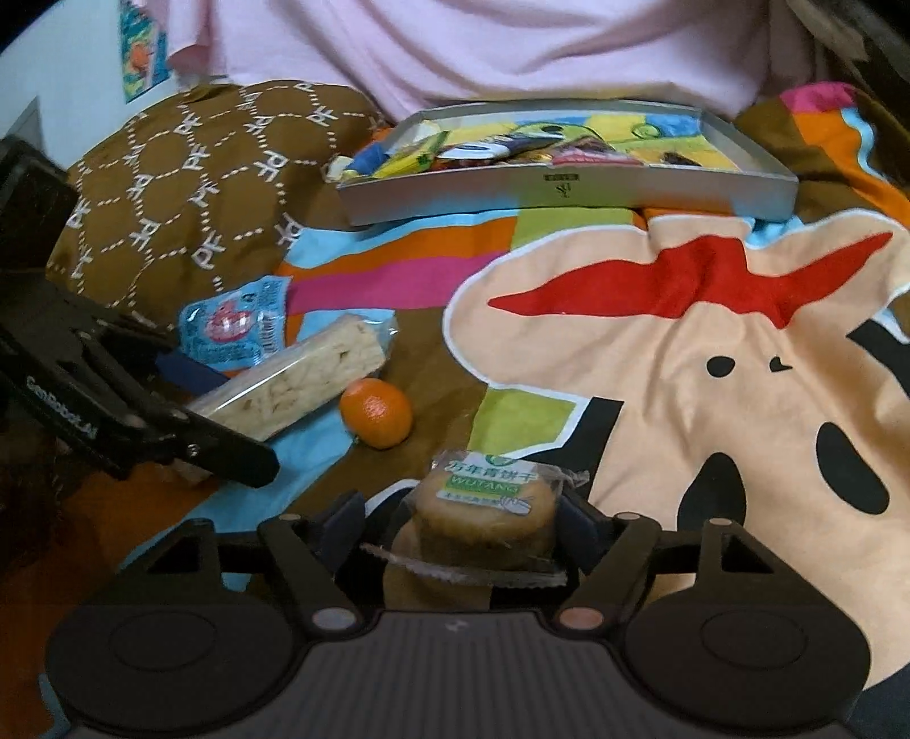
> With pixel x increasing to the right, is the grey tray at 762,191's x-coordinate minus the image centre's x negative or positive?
positive
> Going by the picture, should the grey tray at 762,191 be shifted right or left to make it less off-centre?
left
